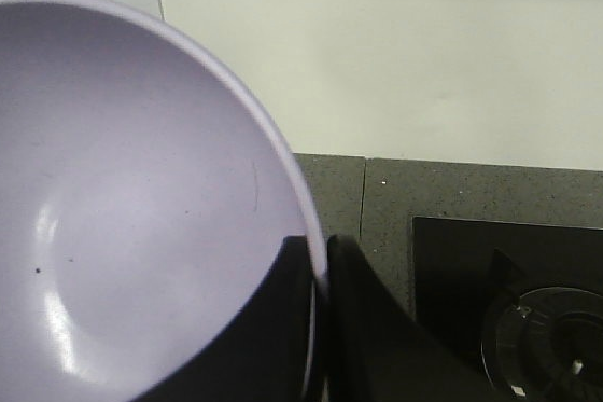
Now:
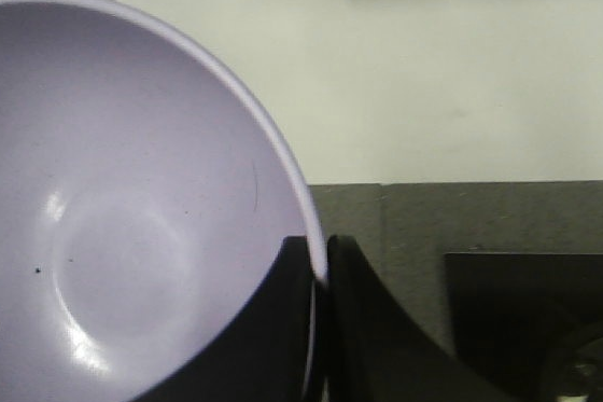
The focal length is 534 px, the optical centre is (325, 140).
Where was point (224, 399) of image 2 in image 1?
on the gripper
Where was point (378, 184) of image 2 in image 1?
[362, 158]
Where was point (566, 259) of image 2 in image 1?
[519, 227]
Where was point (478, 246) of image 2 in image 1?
[445, 212]
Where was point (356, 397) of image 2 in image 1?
on the gripper
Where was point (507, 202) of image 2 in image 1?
[473, 179]
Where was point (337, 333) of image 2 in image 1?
on the gripper
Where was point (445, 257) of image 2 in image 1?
[414, 219]
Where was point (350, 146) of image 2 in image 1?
[342, 116]
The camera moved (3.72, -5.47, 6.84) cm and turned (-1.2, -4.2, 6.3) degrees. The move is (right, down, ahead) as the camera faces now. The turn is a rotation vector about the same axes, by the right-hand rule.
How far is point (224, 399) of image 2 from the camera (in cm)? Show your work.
In image 1: it moves with the camera, so can't triangulate
Depth ≈ 6.0 cm
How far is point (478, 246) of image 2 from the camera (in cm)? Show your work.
In image 1: (445, 212)
Lens distortion: small
Corrected for the turn = (445, 212) rotated by (1.2, 4.2, -6.3) degrees = (493, 186)
Parallax in y = 186 − 246 = -60 px
Pixels from centre = 186 − 140 = 46 px
Depth = (focal length × move down − pixels from centre × move ahead) ÷ parallax = (534 × (-5.47) − 46 × 6.84) ÷ (-60) = (-2920.98 − 314.64) ÷ (-60) = -3235.62 ÷ (-60) = 53.9 cm
